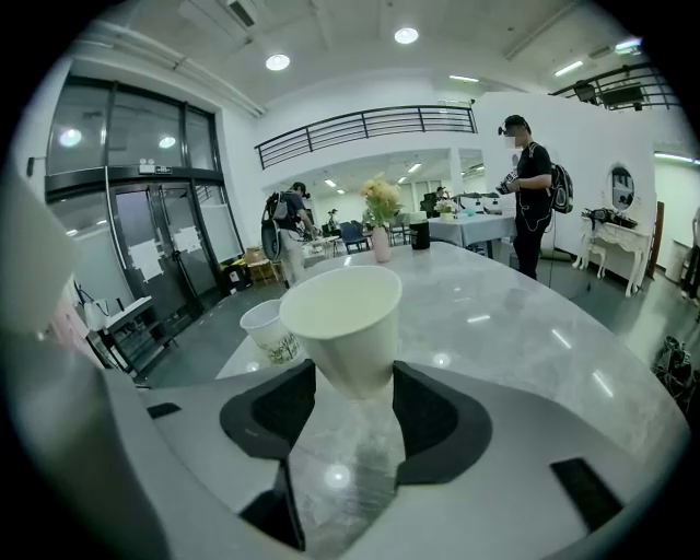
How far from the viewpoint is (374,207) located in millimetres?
539

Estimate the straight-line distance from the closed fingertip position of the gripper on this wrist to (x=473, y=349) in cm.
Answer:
19.2

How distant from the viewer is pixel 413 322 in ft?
0.89

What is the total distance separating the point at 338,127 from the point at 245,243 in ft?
12.58

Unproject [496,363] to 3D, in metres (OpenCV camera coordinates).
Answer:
(0.178, 0.103, 0.156)

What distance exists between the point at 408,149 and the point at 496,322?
4830mm

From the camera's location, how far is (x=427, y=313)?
283 millimetres

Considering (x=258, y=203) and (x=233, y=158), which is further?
(x=258, y=203)

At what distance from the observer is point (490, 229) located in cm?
107.5

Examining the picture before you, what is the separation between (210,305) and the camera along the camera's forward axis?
2.57m

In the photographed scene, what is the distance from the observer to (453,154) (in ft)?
10.93

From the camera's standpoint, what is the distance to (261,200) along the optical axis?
3.98 meters

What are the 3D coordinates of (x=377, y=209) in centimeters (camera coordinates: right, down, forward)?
(8.1, -24.5, 53.3)

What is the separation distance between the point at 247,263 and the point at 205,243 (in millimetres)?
960

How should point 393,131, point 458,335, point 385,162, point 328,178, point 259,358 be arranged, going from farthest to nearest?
point 328,178, point 385,162, point 393,131, point 259,358, point 458,335

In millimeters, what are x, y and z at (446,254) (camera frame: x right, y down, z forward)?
(340, -100, 556)

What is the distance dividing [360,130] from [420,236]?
4.67 m

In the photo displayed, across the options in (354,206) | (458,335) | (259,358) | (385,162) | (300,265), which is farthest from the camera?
(354,206)

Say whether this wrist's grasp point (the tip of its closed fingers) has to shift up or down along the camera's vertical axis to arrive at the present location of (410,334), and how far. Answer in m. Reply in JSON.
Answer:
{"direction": "down", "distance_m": 0.030}

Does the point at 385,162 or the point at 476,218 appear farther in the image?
the point at 385,162

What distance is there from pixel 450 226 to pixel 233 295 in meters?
3.85

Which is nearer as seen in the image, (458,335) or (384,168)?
(458,335)

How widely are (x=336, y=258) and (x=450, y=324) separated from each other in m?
0.64

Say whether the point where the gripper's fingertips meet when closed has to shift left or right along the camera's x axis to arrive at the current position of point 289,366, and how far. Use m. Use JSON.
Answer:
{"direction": "left", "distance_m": 0.090}

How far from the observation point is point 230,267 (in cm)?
300.0

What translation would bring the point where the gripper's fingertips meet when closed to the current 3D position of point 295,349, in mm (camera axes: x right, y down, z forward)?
(-82, 51, 128)

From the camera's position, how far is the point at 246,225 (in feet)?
11.15
